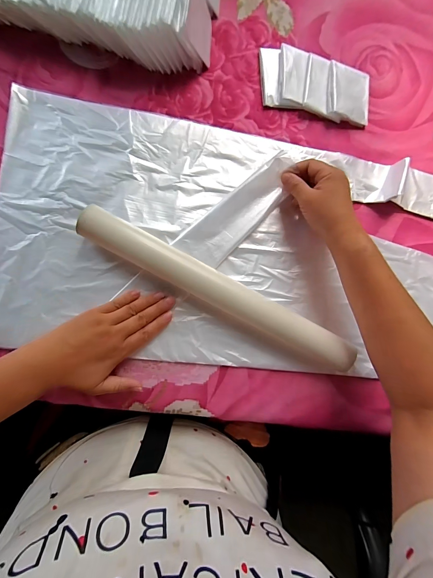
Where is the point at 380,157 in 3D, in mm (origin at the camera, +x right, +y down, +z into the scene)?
(237, -190, 397)

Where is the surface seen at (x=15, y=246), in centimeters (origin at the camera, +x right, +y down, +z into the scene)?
(-23.3, -4.9, 31.9)

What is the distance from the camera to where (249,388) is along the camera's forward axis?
0.354m

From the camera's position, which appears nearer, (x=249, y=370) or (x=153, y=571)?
(x=153, y=571)

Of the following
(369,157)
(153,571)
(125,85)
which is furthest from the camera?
(369,157)

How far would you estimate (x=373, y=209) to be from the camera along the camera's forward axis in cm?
39.0

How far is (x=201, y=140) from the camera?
0.359 m

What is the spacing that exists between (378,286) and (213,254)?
0.189 metres

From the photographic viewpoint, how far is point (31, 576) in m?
0.174

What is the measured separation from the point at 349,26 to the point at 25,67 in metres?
0.453

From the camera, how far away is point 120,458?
12.72 inches

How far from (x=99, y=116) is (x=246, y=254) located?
9.94 inches

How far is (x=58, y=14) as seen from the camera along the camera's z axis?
1.017ft

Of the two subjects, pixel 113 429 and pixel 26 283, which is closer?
pixel 26 283

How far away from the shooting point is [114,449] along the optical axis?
0.335 meters

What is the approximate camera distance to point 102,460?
325 mm

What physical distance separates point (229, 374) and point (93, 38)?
1.460 feet

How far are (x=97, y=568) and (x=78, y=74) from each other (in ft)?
1.622

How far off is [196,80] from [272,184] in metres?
0.174

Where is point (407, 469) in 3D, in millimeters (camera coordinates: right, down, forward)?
(168, 158, 240)

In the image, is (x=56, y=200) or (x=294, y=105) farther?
(x=294, y=105)

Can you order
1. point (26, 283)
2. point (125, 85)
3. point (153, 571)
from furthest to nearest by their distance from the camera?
point (125, 85) → point (26, 283) → point (153, 571)

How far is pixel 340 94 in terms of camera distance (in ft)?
1.246
